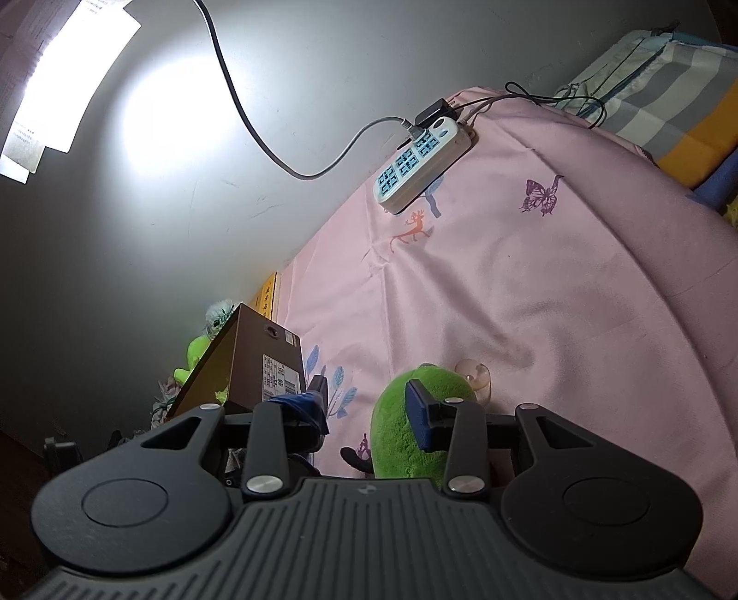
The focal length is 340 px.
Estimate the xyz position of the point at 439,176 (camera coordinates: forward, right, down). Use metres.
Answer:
(0.469, 0.103, -0.179)

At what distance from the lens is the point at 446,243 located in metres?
0.381

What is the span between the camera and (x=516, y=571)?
3.4cm

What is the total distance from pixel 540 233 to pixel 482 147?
204 millimetres

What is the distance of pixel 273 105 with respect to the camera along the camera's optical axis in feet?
1.838

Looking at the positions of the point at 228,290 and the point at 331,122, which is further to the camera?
the point at 228,290

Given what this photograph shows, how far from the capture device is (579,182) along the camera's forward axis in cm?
26.3

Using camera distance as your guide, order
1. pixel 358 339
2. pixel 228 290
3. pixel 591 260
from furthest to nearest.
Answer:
pixel 228 290
pixel 358 339
pixel 591 260

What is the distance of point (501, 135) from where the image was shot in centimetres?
39.2

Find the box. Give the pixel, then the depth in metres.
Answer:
(258, 364), 0.424 metres

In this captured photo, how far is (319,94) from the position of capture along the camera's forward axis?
55.8 cm

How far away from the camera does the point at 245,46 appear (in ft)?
1.561

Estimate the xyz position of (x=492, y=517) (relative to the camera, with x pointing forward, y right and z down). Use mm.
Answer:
(47, 21, 37)

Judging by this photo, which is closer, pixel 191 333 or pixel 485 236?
pixel 485 236

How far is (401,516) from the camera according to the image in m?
0.049

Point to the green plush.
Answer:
(406, 429)

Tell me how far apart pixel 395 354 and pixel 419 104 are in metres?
0.500

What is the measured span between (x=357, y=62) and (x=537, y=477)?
671 mm

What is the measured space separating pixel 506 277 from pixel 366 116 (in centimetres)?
46.9
